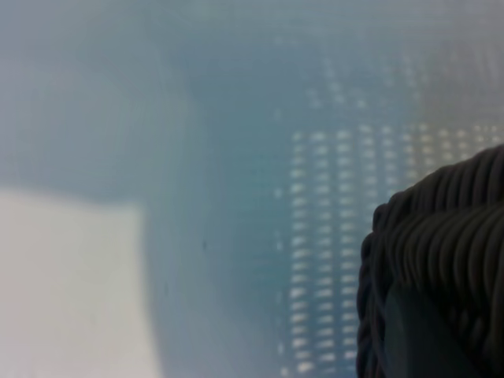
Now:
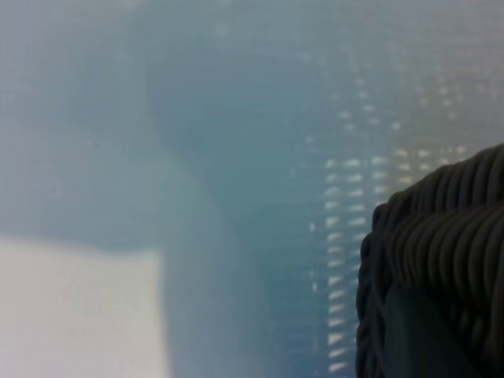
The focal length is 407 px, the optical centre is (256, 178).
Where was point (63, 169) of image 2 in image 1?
out of view
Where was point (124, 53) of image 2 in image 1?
out of view
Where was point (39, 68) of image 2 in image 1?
out of view
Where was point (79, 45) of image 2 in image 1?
out of view
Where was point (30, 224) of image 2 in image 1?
out of view
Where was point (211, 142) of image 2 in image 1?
out of view
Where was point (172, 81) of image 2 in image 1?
out of view
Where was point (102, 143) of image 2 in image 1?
out of view
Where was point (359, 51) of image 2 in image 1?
out of view
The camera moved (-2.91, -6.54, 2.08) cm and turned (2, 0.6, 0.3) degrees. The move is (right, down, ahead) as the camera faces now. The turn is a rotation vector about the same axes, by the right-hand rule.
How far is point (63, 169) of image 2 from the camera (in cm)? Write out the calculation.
Same point in image 1: out of view, so can't triangulate
Depth ≈ 11.5 cm
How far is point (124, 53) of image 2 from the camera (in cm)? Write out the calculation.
Same point in image 1: out of view, so can't triangulate
Depth ≈ 12.1 cm
